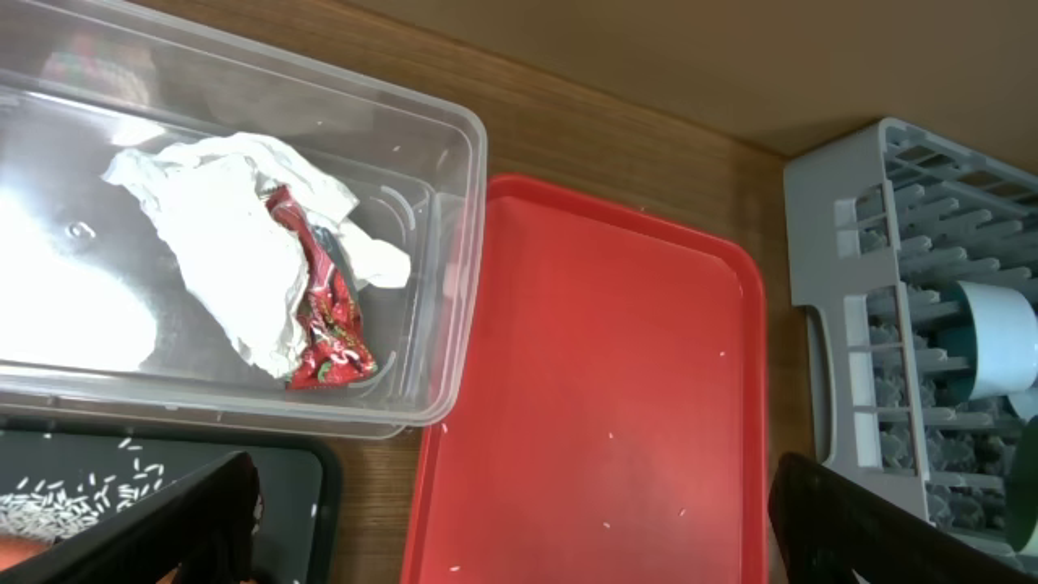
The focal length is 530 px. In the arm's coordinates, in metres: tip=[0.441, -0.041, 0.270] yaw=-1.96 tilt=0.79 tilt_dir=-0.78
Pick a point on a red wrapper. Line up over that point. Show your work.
Red wrapper: pixel (326, 309)
Spot straight below the gripper: (363, 444)
Error right in the image ≈ -0.032 m
Error up in the image ≈ 0.082 m
Image right, in the arm's axes = (cos(yaw), sin(yaw)) = (cos(-1.96), sin(-1.96)) = (-0.379, -0.925)
Image up, in the arm's axes = (-sin(yaw), cos(yaw)) = (0.925, -0.379)
Move = error right · image right + error up · image up = -0.032 · (-0.379, -0.925) + 0.082 · (0.925, -0.379) = (0.088, -0.001) m
Target = tip + move = (0.441, -0.041) + (0.088, -0.001) = (0.529, -0.042) m
Distance to move = √(0.088² + (-0.001)²) = 0.088 m
Lined up before the move (within 0.02 m)? 0.088 ≥ 0.02, so no
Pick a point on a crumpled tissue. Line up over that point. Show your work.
Crumpled tissue: pixel (229, 244)
Spot straight below the gripper: (363, 444)
Error right in the image ≈ -0.088 m
Error up in the image ≈ 0.110 m
Image right, in the arm's axes = (cos(yaw), sin(yaw)) = (cos(-1.96), sin(-1.96)) = (-0.379, -0.925)
Image up, in the arm's axes = (-sin(yaw), cos(yaw)) = (0.925, -0.379)
Move = error right · image right + error up · image up = -0.088 · (-0.379, -0.925) + 0.110 · (0.925, -0.379) = (0.135, 0.040) m
Target = tip + move = (0.441, -0.041) + (0.135, 0.040) = (0.576, -0.001) m
Distance to move = √(0.135² + 0.040²) = 0.141 m
Lined up before the move (within 0.02 m)? 0.141 ≥ 0.02, so no
